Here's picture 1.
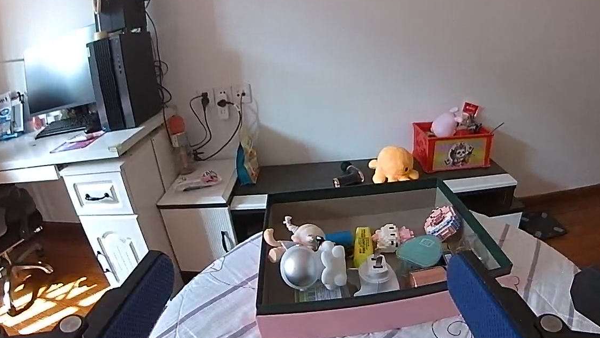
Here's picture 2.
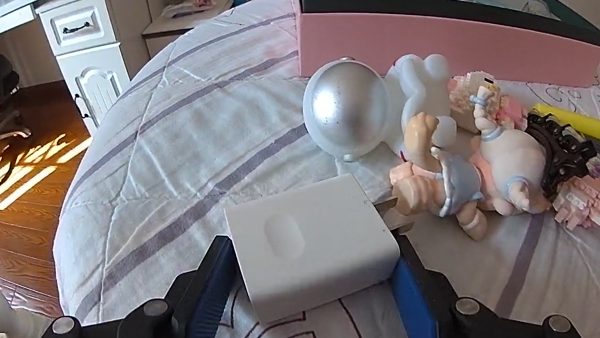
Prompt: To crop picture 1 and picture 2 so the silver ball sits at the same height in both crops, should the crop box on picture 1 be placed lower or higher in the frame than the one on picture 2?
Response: lower

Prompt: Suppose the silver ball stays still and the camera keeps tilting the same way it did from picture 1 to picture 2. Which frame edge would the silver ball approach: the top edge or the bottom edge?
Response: the top edge

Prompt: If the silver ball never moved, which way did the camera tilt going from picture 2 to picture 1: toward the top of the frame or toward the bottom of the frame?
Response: toward the top of the frame

